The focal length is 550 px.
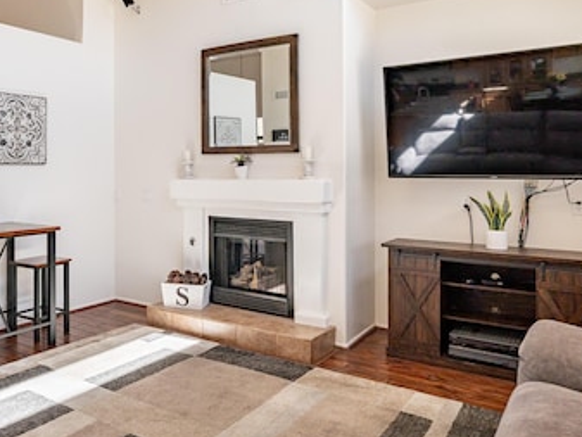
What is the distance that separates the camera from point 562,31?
12.9ft

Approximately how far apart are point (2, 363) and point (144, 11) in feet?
10.9

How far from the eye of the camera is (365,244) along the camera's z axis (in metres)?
4.56

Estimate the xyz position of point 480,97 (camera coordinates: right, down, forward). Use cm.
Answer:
(127, -83, 385)

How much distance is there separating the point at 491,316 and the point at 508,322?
142 mm

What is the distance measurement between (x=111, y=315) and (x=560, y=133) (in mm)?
3799

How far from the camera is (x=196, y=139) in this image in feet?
15.9

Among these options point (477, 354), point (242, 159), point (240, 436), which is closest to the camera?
point (240, 436)

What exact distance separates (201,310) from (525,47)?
3150 millimetres

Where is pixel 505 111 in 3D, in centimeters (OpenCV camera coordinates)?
(140, -73, 380)

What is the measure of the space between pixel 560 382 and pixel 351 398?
1.22m

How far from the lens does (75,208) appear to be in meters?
4.94

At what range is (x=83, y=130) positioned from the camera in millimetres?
4972

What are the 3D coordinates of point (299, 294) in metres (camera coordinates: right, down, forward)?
(0.05, 0.58, 4.35)

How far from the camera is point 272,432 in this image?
112 inches

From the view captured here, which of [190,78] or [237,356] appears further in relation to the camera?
[190,78]

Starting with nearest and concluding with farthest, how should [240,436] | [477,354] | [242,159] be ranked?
1. [240,436]
2. [477,354]
3. [242,159]

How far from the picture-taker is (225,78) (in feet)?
15.1

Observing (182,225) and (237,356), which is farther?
(182,225)

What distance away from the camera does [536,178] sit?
3859mm

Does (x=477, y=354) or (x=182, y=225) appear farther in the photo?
(x=182, y=225)

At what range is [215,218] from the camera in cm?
474

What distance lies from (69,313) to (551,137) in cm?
386
